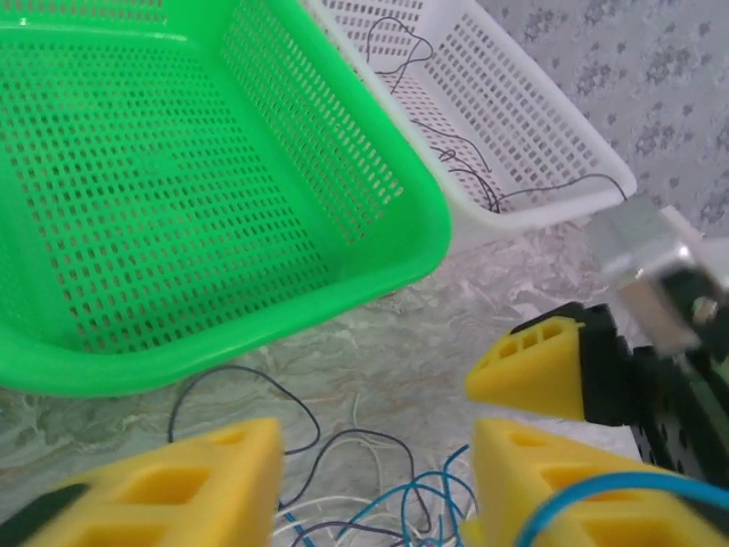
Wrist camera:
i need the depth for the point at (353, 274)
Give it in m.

0.341

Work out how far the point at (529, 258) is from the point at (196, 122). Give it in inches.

13.7

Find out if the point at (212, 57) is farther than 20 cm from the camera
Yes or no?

Yes.

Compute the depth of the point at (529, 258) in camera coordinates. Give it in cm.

47.4

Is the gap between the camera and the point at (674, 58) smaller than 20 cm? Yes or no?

No.

